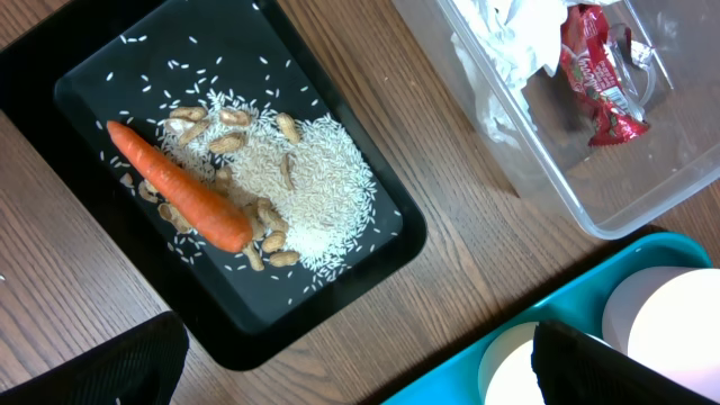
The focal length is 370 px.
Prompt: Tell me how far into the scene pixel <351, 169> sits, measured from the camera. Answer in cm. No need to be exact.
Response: 29 cm

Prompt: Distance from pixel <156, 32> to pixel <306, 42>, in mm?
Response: 111 mm

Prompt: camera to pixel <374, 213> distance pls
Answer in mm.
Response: 299 mm

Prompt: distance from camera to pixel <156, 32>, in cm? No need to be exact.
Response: 27 cm

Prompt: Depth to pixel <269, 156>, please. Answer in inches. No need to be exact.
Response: 11 in

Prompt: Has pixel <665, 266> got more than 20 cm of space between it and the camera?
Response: yes

